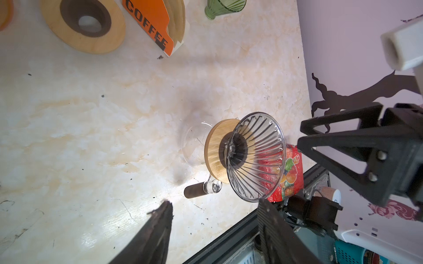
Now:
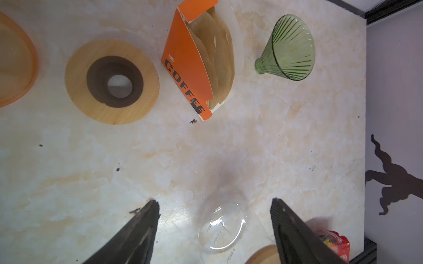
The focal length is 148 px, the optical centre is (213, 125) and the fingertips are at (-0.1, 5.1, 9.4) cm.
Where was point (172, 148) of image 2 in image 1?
[146, 79]
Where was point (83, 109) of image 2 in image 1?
[62, 37]
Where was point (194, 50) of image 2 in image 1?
out of view
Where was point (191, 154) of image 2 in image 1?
[163, 84]
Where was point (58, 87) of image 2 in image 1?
[34, 24]
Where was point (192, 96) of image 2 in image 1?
[154, 31]
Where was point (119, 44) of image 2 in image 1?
out of view
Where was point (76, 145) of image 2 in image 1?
[61, 74]
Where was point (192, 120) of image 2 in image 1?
[159, 56]
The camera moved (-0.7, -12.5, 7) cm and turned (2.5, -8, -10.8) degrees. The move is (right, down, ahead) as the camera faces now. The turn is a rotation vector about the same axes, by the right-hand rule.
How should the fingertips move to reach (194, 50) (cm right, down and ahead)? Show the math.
Match in image 1: out of view, so can't triangulate
Depth ≈ 14.2 cm
Right of the camera ≈ -1.9 cm
Down from the camera ≈ -6.8 cm
Offset = (right, down, depth) − fingertips = (-1.9, -6.8, 14.2) − (-0.1, 5.1, 9.4) = (-1.8, -11.9, 4.8) cm
Is that point where the fingertips would close? no
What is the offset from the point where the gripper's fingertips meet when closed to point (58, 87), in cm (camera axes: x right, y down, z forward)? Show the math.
Match in image 1: (34, 24)
Lens distortion: small, but non-square pixels can throw off triangulation
Depth ≈ 18.3 cm
Right of the camera ≈ -19.3 cm
Down from the camera ≈ -4.4 cm
Offset = (right, down, depth) − fingertips = (-19.3, -4.4, 18.3) − (-0.1, 5.1, 9.4) = (-19.2, -9.5, 8.9) cm
Is that point where the fingertips would close? no
